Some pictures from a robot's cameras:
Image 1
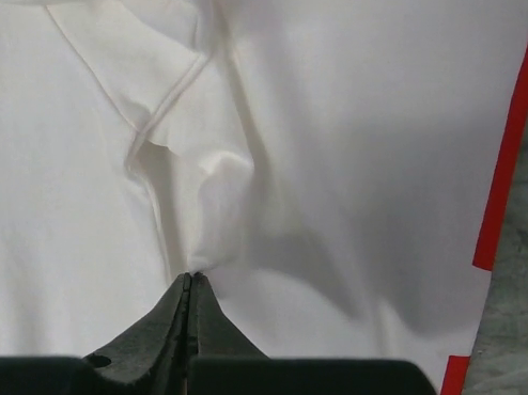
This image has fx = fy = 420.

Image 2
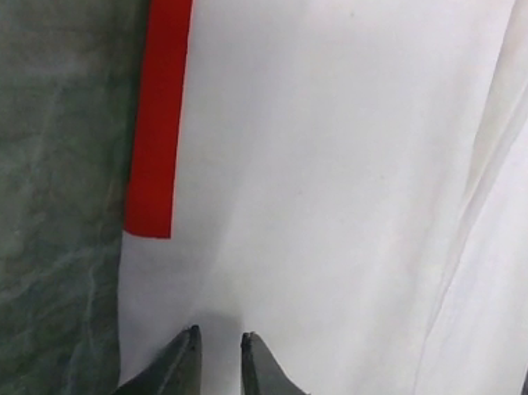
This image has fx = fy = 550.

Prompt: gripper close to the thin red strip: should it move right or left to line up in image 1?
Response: right

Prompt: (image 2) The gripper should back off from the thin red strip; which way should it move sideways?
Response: right

